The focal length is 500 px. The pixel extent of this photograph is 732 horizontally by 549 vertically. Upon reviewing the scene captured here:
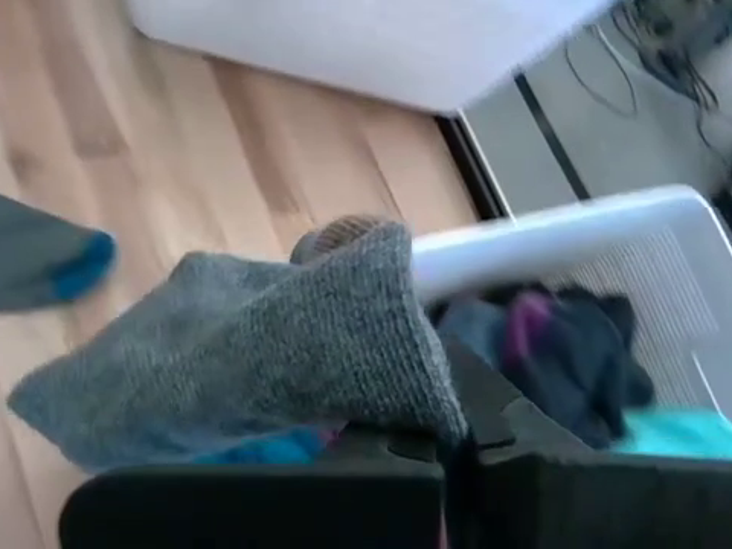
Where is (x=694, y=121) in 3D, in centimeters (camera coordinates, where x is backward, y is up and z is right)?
(-263.4, 82.3, 176.5)

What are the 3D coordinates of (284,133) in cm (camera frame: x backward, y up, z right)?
(-47.4, 13.5, -7.8)

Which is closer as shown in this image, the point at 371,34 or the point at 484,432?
the point at 484,432

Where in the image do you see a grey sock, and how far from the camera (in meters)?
[256, 343], 0.098 meters

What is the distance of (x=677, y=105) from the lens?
8.595 feet

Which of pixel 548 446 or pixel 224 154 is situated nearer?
pixel 548 446

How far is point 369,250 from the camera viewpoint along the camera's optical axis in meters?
0.09

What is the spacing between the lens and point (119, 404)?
124 mm

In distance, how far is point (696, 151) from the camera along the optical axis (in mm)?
2543

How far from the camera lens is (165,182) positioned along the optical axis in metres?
0.41

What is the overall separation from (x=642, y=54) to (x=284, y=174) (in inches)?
113.31

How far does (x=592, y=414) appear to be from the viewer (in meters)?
0.31

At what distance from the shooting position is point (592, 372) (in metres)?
0.30

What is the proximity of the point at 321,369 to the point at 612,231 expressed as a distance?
30.9 centimetres

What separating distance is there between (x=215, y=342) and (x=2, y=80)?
40.9 centimetres

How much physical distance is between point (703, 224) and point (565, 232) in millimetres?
108

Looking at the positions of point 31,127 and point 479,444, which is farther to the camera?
point 31,127

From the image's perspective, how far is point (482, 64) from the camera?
0.44 meters
